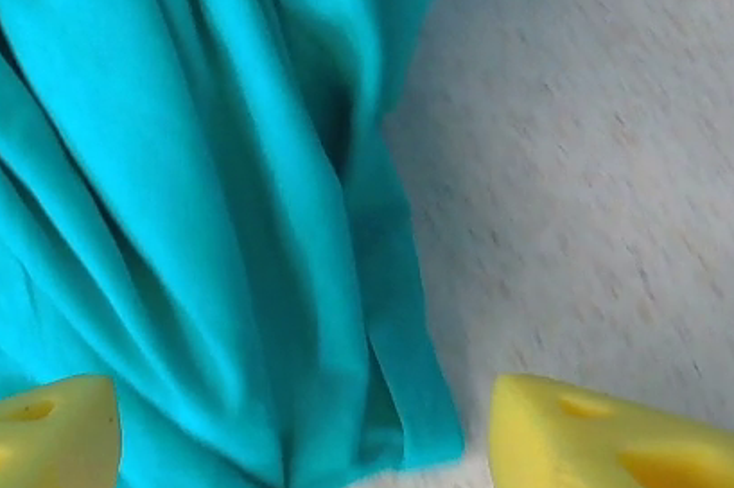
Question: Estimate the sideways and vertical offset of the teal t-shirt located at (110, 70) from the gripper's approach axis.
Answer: left by 3.9 centimeters, then up by 2.2 centimeters

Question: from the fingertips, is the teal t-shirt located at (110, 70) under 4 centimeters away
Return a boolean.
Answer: false

